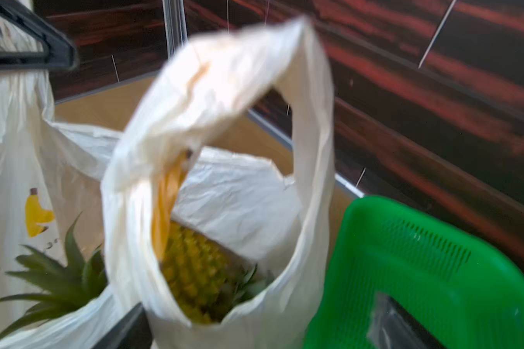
* **the white plastic bag near column 263, row 214 forward offset from the jaw tips along the gripper's axis:** 12 centimetres
